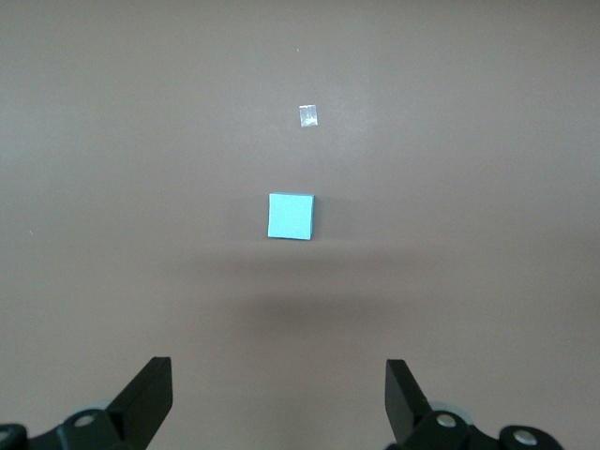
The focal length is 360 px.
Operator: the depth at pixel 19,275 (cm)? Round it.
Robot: about 58 cm
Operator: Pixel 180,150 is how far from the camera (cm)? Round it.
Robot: about 54 cm
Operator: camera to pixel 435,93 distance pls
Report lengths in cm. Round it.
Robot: about 52 cm
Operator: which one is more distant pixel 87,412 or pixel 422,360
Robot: pixel 422,360
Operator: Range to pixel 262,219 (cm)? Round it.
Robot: about 55 cm
